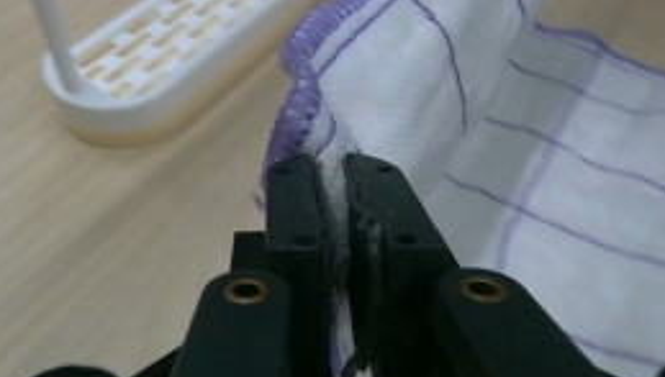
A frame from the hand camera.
From where the picture was taken, the spot at pixel [124, 96] is about 24.1 centimetres away.
From the viewpoint of this photo, the spot at pixel [589, 209] is 24.2 centimetres away.
In this image, the depth of the spot at pixel [650, 209] is roughly 24.5 centimetres.
The spot at pixel [596, 3] appears at a camera distance of 33.3 centimetres.
The segment joining the spot at pixel [650, 209] and the spot at pixel [514, 232] has a length of 6.2 centimetres.
Of the pair the spot at pixel [355, 103] and the spot at pixel [514, 232], the one farther out is the spot at pixel [514, 232].
